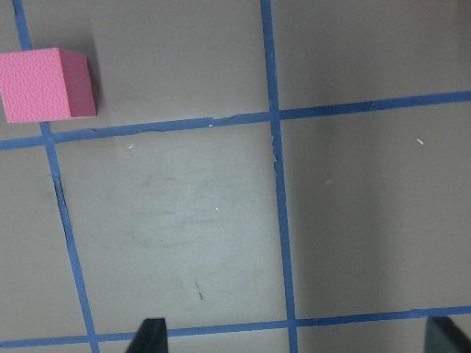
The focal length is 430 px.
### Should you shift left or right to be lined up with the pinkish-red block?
left

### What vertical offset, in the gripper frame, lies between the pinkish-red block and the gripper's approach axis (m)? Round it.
up: 0.11 m

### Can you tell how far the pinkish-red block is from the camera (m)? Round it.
approx. 0.37 m

